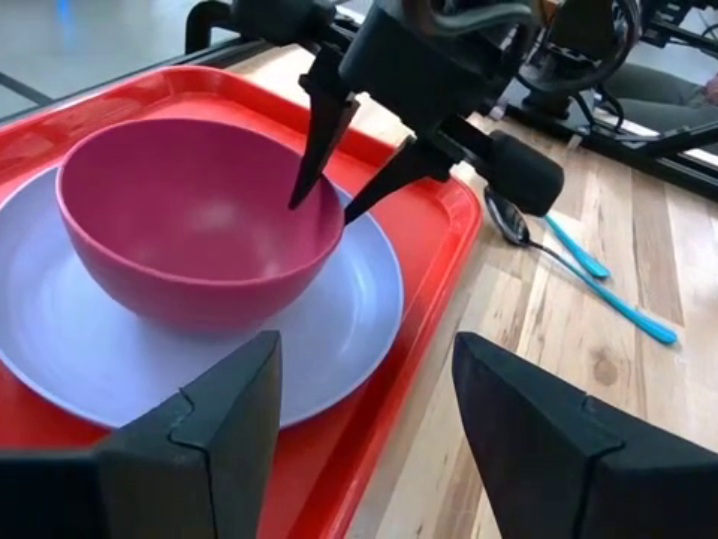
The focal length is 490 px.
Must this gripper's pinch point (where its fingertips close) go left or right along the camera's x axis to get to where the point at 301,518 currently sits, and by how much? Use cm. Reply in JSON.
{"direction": "left", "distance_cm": 3.1}

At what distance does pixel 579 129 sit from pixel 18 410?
0.683m

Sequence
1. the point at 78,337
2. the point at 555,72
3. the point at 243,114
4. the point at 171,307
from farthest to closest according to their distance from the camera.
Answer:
1. the point at 555,72
2. the point at 243,114
3. the point at 78,337
4. the point at 171,307

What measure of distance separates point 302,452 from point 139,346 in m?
0.112

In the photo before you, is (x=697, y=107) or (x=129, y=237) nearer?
(x=129, y=237)

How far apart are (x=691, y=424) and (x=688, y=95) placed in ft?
6.740

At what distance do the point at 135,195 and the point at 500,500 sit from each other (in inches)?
10.62

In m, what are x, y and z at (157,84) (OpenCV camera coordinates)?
(-0.201, -0.184, 0.471)

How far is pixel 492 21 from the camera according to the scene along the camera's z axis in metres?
0.210

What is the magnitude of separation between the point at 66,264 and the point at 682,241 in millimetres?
592

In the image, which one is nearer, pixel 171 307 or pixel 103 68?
pixel 171 307

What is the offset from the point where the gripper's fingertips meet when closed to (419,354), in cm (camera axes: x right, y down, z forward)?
(3.3, 3.2, 19.3)

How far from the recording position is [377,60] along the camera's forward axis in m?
0.210

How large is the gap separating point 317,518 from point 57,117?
37.1cm

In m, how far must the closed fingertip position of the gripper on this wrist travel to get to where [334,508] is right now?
0.146

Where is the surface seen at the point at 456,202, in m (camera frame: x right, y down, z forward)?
(0.090, -0.062, 0.459)

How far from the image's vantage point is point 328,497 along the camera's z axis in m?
0.233

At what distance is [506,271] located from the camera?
0.423 metres

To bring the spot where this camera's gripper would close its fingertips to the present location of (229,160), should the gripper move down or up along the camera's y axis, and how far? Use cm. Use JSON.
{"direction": "up", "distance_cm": 9.0}

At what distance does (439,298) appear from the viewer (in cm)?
34.7

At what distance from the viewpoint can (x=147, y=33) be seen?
2520 mm

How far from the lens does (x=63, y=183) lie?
231 mm

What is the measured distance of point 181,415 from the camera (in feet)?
0.217

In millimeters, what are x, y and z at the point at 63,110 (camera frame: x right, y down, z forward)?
(-248, -134, 391)

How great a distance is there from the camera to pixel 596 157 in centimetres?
65.5

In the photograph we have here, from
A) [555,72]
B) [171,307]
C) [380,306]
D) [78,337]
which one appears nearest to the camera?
[171,307]

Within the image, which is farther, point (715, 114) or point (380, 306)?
point (715, 114)
